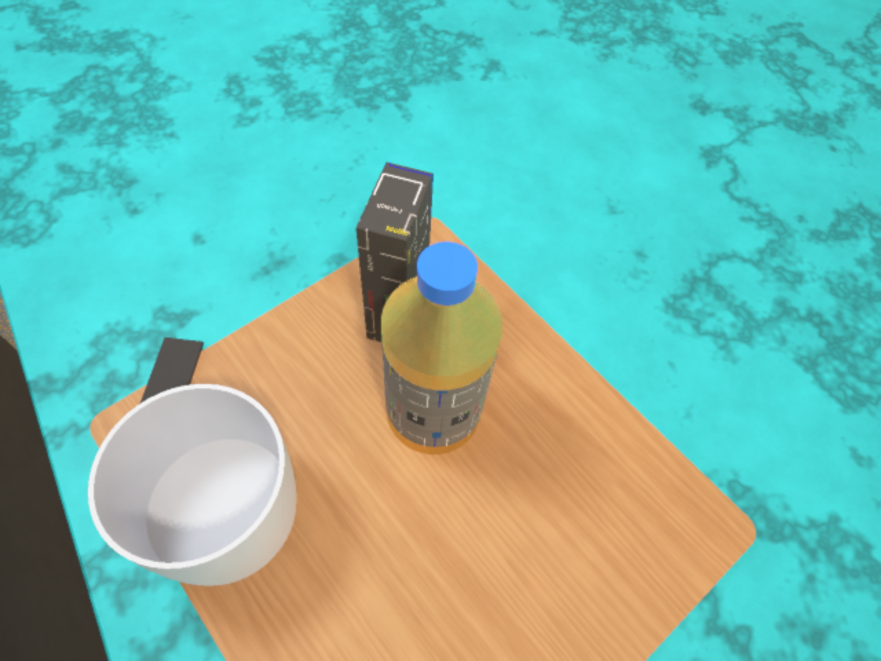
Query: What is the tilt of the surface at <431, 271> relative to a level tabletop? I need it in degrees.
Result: ~0°.
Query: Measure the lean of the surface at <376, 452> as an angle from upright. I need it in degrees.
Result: ~90°.
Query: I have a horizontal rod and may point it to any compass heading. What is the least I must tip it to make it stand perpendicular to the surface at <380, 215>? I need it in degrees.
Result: ~90°.
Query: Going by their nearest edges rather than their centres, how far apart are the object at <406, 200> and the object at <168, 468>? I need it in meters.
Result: ~0.11 m.
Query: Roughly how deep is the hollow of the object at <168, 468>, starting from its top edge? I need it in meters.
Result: ~0.07 m.
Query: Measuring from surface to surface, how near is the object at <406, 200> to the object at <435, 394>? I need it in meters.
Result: ~0.02 m.
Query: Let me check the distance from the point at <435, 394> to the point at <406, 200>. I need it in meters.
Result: ~0.12 m.
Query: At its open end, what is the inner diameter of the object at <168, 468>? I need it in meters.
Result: ~0.10 m.
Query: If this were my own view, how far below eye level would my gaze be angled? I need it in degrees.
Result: ~59°.
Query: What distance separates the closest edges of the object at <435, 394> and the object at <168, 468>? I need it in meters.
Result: ~0.07 m.
